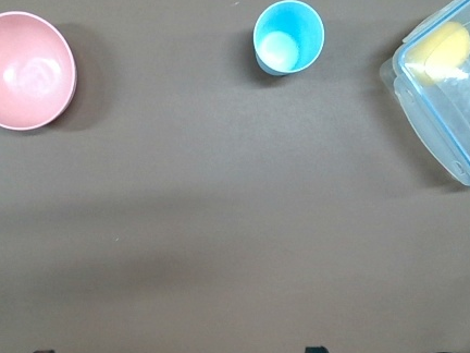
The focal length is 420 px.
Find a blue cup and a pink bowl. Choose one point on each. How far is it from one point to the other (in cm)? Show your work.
Blue cup: at (288, 29), depth ≈ 51.3 cm
Pink bowl: at (17, 62), depth ≈ 52.1 cm
Offset in the image plane ≈ 33.7 cm
Depth offset = 52.1 - 51.3 = 0.8 cm
Distance = sqrt(offset in the image plane^2 + depth offset^2) = sqrt(33.7^2 + 0.8^2) = 33.7 cm
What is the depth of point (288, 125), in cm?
54.1
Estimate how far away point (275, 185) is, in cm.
55.1
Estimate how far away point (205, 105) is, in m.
0.540
